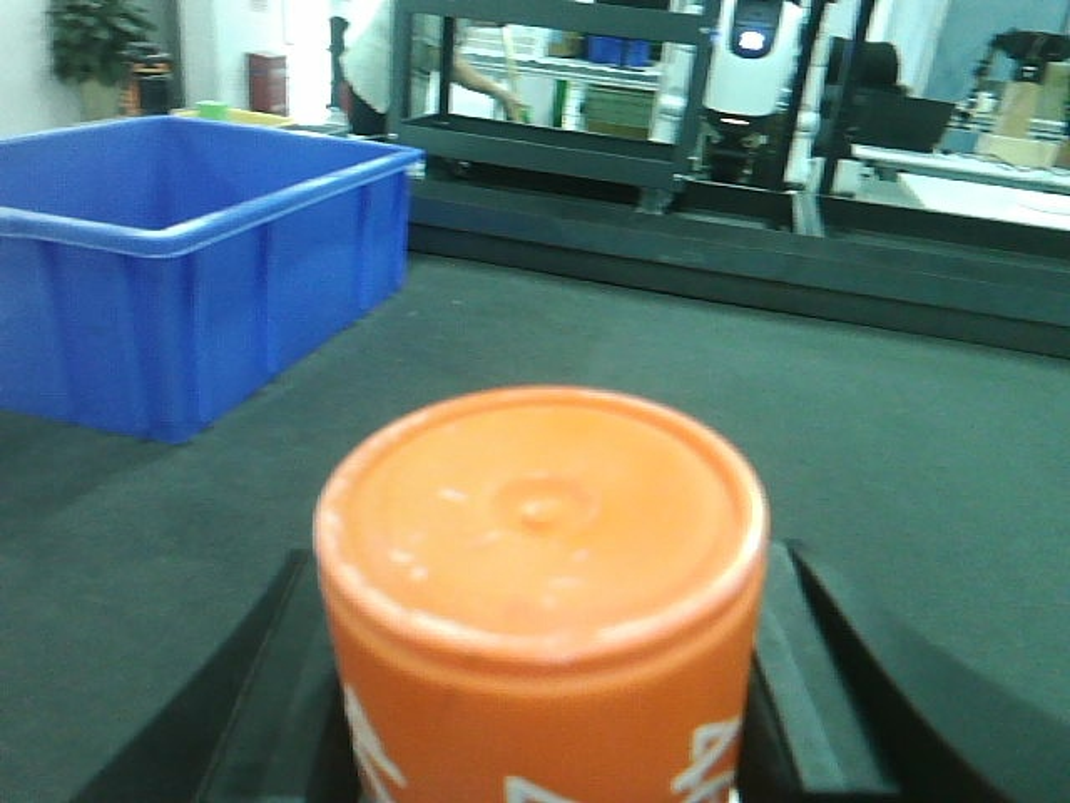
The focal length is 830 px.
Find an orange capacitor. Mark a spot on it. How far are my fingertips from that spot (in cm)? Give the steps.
Where the fingertips would meet: at (534, 578), depth ≈ 12.0 cm
Orange capacitor: at (544, 586), depth ≈ 7.1 cm
Ahead = object depth − fingertip depth = 7.1 − 12.0 = -4.9 cm
Right of the fingertips ≈ 0.1 cm
Down from the fingertips ≈ -1.2 cm
Total distance = √(ahead² + right² + down²) = √((-4.9)² + 0.1² + (-1.2)²) = 5.0 cm
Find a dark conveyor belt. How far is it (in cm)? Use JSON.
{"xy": [870, 435], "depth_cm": 77.6}
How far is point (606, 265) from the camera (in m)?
1.103
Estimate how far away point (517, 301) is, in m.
1.021
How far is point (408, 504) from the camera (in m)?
0.082
